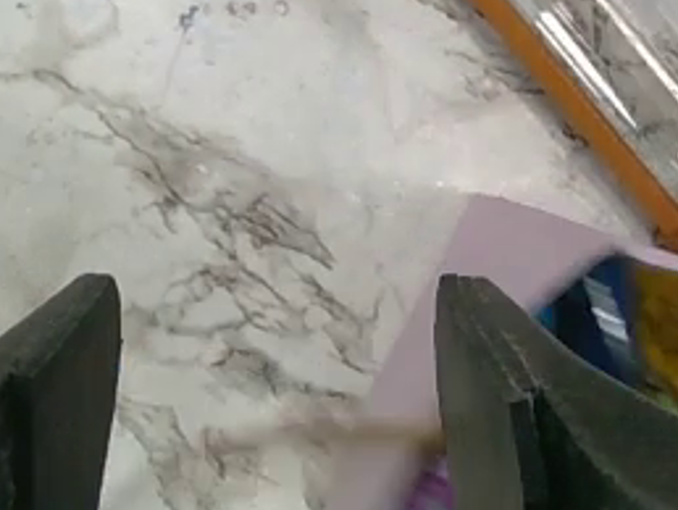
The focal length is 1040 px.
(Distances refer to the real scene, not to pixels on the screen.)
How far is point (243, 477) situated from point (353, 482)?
4.3 cm

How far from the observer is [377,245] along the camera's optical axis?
0.40 m

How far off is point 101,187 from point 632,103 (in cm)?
20.9

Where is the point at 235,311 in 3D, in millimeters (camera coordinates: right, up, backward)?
(-40, -21, -403)

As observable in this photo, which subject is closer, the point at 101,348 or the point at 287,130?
the point at 101,348

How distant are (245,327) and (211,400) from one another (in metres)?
0.03

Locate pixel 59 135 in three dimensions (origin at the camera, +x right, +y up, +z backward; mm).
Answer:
(-108, 46, -394)

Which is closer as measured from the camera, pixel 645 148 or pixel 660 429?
pixel 660 429

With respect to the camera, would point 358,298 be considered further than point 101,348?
Yes

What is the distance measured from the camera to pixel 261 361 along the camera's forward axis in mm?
405

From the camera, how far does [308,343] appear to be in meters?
0.41

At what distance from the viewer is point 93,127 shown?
39.5 centimetres

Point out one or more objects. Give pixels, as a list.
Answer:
- paper bag [532, 253]

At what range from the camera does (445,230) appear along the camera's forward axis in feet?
1.33

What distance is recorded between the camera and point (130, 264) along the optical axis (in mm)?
400

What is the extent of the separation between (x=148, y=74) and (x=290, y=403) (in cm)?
13.8

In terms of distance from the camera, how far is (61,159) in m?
0.40

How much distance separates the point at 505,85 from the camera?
40.0 centimetres
